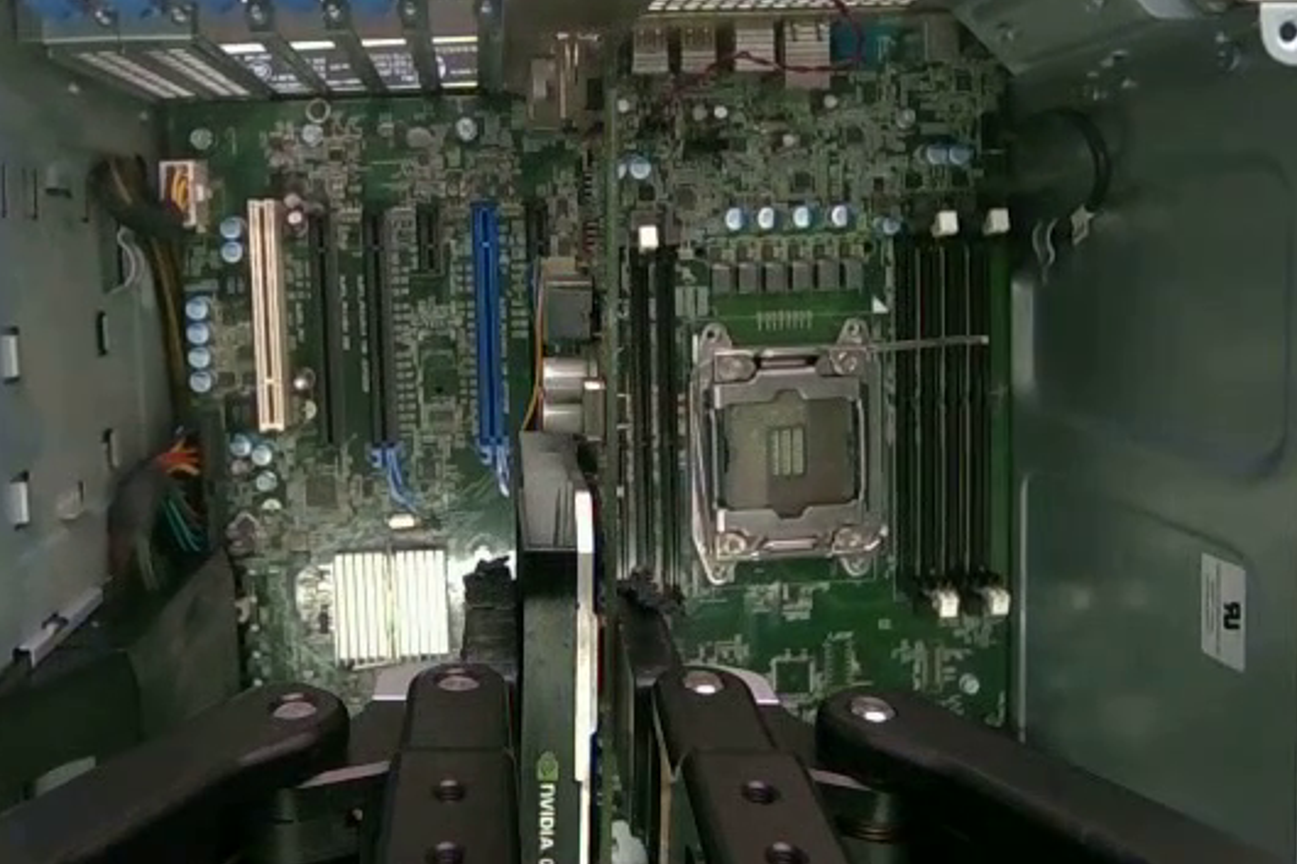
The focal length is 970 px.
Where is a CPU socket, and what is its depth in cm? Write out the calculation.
Pixel: (781, 419)
Edges: (782, 348), (789, 556)
Apparent span = sqrt((789 - 782)^2 + (556 - 348)^2) = 208 px
Physical span ≈ 8.2 cm
Distance = focal length * physical span / apparent span = 970 * 8.2 / 208 = 38.2 cm
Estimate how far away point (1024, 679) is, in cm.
38.1
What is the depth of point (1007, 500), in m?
0.383
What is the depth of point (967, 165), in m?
0.374
